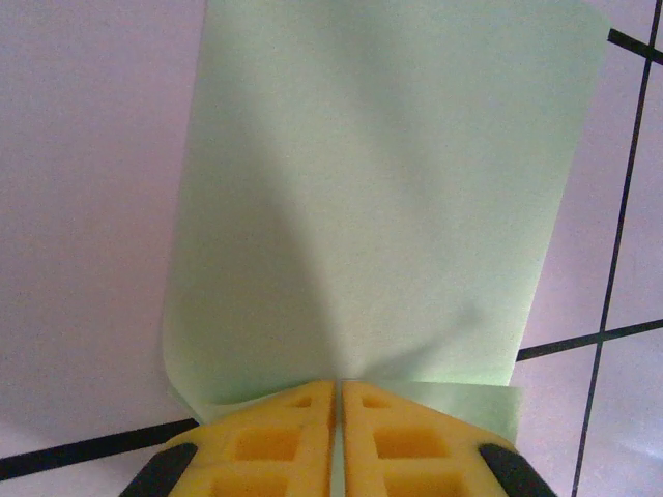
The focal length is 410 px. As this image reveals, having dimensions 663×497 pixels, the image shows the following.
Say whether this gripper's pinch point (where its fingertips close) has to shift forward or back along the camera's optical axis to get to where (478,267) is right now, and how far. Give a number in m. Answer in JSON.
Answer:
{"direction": "forward", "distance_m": 0.018}

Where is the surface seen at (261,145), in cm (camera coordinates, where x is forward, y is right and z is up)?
(7.7, -1.3, 2.0)

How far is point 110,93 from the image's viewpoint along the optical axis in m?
0.06

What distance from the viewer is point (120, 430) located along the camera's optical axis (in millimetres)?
73

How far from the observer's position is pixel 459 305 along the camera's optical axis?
11.0cm

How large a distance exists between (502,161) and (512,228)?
0.77 inches

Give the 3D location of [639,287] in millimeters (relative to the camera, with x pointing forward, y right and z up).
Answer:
(160, 122, -14)

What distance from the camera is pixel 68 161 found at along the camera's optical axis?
62 mm

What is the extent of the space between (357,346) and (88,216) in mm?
61

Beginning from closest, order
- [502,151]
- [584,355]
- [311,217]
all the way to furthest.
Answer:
[311,217] → [502,151] → [584,355]

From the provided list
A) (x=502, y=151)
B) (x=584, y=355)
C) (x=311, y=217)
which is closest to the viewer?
(x=311, y=217)

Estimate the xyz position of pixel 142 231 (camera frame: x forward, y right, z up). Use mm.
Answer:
(69, -32, 3)

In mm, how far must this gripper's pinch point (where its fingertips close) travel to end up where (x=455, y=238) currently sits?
50

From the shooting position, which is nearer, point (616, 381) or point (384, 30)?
point (384, 30)

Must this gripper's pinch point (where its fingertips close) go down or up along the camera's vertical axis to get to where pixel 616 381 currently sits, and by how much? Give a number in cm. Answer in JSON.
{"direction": "down", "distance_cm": 1.9}

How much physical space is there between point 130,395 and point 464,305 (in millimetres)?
83

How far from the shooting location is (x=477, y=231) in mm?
109

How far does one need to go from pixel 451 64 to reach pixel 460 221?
3.8cm

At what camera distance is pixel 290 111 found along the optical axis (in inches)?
3.09

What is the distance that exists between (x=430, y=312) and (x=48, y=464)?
3.32 inches

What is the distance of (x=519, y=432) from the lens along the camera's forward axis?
0.14 metres

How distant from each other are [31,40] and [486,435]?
0.301ft

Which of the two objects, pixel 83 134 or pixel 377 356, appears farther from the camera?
pixel 377 356

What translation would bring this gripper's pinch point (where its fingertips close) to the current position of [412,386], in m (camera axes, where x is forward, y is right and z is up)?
(0.013, 0.020, -0.001)

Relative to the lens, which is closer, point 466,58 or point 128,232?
point 128,232

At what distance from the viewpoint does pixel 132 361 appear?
7.2cm

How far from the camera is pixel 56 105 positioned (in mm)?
61
